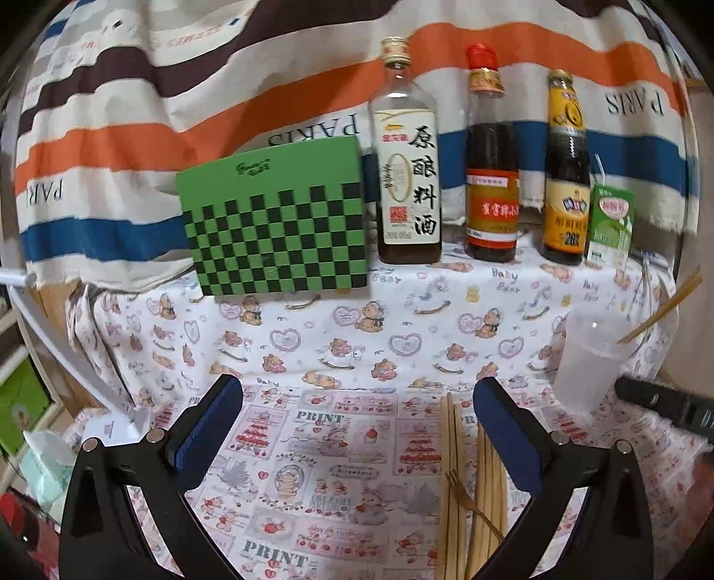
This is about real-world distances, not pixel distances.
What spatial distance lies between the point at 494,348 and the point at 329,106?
36.9 cm

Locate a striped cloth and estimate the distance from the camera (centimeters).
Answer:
[178,111], 23.2 centimeters

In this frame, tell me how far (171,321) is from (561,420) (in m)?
0.501

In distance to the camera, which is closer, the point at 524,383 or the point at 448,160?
the point at 448,160

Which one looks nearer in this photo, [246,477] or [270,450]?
[246,477]

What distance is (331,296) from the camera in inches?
10.82

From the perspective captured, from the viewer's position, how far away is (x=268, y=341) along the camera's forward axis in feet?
0.991

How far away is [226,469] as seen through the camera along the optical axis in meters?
0.215

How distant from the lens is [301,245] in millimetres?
231

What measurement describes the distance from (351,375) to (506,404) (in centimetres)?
25.1

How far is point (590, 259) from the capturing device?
0.270m

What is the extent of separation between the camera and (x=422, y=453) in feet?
0.758

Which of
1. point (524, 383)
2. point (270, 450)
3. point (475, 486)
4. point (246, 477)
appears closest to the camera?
point (475, 486)

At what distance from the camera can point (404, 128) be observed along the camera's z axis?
22.6 centimetres

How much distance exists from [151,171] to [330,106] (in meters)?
0.245

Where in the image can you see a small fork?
[467,502]

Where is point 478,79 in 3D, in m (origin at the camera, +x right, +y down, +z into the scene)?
(0.132, -0.236, 0.202)

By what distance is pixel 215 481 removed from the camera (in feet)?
0.653

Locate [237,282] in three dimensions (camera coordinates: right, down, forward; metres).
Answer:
(-0.116, -0.016, 0.251)

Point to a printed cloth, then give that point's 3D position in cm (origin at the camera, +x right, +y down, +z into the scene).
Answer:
[338, 446], at (-1.7, 15.0, 24.8)
